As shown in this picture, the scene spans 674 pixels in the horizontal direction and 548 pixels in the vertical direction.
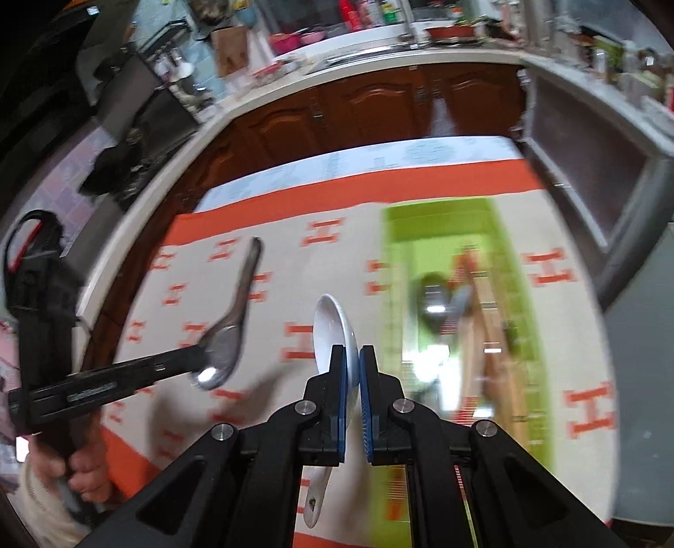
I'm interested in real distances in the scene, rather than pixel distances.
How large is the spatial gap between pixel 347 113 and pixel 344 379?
95.4 centimetres

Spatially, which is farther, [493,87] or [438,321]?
[493,87]

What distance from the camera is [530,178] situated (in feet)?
0.91

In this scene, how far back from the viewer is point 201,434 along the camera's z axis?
0.731 feet

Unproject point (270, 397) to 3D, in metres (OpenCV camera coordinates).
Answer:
(-0.065, 0.117, 0.230)

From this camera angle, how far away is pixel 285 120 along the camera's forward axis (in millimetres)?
858

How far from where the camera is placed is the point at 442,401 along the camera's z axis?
0.577 feet

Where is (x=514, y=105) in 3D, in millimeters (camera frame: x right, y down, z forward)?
(624, -622, 660)

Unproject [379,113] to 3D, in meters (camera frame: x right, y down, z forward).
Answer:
(0.143, -0.569, 0.816)

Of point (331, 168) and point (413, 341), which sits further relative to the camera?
point (331, 168)

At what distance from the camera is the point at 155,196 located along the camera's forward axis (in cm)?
54.2

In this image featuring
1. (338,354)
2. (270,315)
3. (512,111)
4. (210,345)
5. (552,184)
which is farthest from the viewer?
(512,111)

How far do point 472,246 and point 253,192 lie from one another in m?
0.41

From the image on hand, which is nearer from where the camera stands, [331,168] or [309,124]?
[331,168]

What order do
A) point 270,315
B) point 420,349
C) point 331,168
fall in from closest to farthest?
point 420,349 < point 270,315 < point 331,168

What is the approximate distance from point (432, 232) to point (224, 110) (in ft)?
3.54

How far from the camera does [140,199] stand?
21.17 inches

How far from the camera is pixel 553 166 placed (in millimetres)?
557

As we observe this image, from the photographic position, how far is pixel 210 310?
1.078 feet

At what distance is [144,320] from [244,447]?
17.44 inches

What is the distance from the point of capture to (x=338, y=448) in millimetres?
60

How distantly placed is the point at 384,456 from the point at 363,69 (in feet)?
3.13
